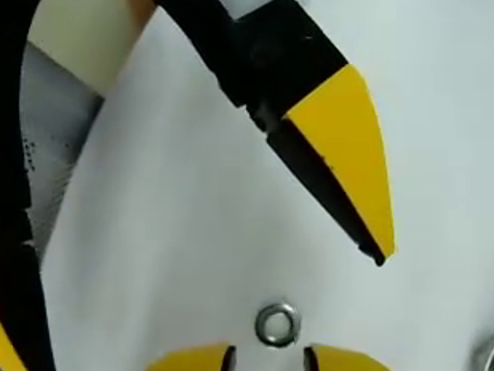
1. How much is the width of the small metal washer near [277, 311] in inches?
0.7
